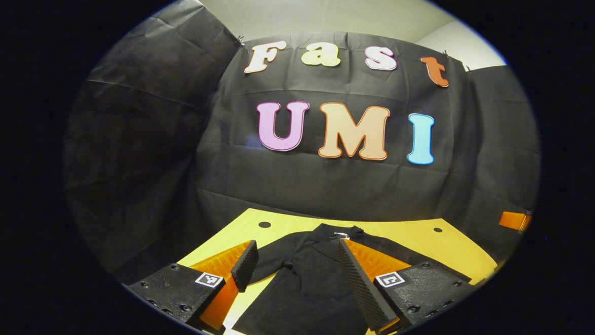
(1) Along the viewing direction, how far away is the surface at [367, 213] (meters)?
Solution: The camera is 0.720 meters from the surface at [367, 213].
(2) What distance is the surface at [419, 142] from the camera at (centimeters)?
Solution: Depth: 61.0 centimeters.
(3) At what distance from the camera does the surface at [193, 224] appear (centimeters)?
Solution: Roughly 78.0 centimeters from the viewpoint.
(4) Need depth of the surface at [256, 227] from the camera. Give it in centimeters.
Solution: 53.8 centimeters from the camera.
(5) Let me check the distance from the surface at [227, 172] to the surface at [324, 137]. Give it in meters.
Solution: 0.579 meters
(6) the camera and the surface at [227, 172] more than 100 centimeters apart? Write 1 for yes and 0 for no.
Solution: 0
